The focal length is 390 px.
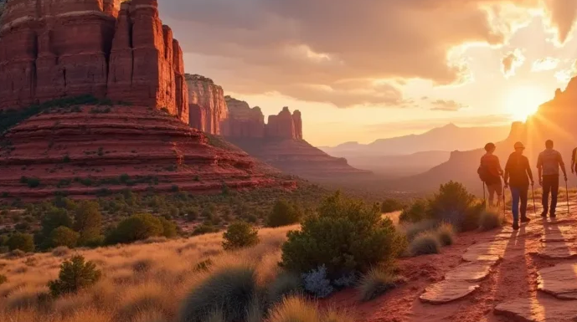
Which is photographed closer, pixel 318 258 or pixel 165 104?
pixel 318 258

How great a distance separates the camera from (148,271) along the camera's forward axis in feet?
42.8

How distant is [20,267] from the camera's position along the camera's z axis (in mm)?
17239

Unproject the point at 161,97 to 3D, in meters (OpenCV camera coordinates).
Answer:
(-20.62, -10.59, 67.56)

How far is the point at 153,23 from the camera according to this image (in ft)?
222

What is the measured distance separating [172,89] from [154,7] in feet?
46.0

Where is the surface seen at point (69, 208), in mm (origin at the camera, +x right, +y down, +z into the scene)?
(-19898, 4410, 38835)

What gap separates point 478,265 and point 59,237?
24.7 m

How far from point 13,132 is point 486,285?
209 feet

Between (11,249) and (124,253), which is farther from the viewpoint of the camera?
(11,249)

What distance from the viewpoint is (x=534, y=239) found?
26.8 feet

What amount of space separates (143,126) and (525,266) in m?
55.7

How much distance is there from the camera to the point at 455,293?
18.0 ft

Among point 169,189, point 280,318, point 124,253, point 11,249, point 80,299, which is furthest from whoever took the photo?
point 169,189

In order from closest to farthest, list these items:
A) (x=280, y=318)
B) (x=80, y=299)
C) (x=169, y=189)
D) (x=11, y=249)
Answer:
(x=280, y=318)
(x=80, y=299)
(x=11, y=249)
(x=169, y=189)

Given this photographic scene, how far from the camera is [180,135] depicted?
5919 cm

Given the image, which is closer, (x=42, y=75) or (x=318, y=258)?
(x=318, y=258)

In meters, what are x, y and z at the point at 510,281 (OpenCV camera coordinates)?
(3.48, 1.89, 5.65)

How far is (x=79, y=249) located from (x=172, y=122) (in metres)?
40.3

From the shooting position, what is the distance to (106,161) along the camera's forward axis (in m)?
51.3

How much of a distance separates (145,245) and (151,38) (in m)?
54.1

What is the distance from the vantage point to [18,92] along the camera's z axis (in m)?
68.5

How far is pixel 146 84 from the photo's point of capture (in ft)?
214
